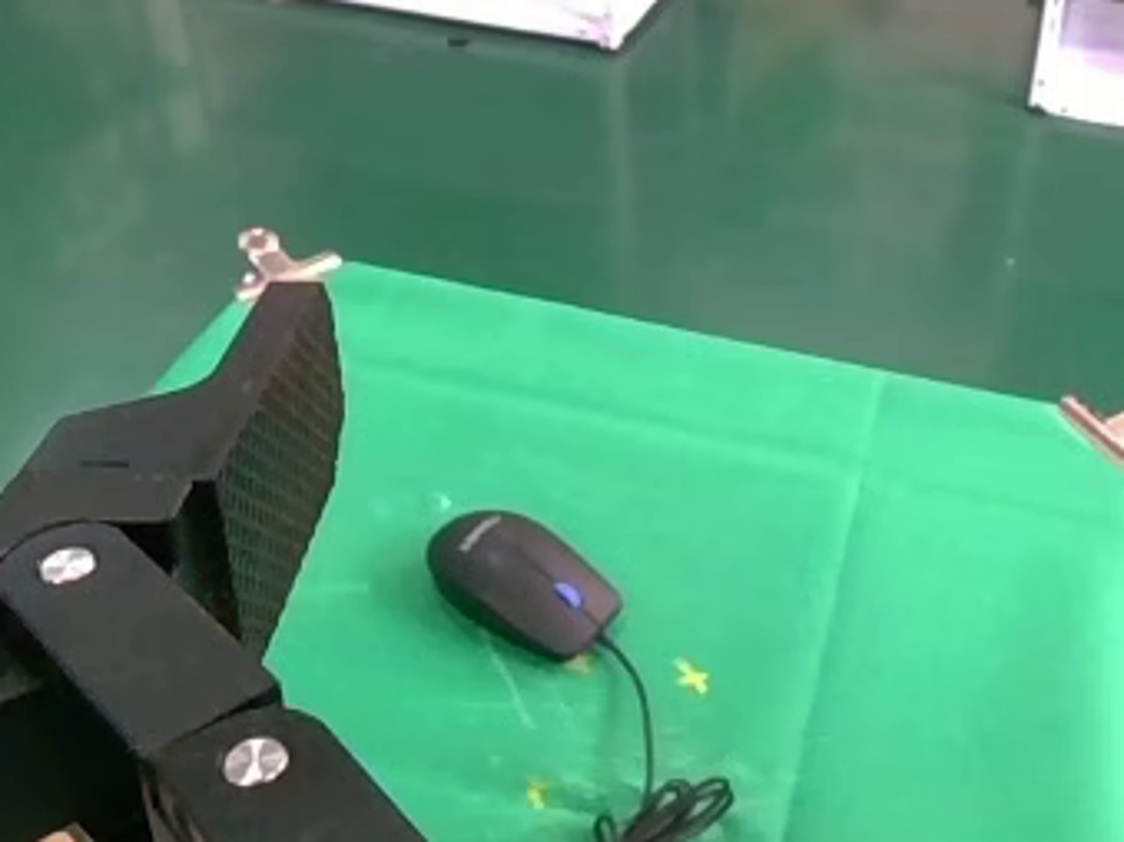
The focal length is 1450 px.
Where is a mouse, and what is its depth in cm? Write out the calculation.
Pixel: (512, 575)
Edge pixels: (442, 529), (602, 636)
Size in pixels = √((602 − 442)² + (636 − 529)²) = 192 px
True size ≈ 9.9 cm
Distance = focal length × true size / size in pixels = 1450 × 9.9 / 192 = 74.8 cm
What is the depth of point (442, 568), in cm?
72.2
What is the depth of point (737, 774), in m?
0.650
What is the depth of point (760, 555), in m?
0.763
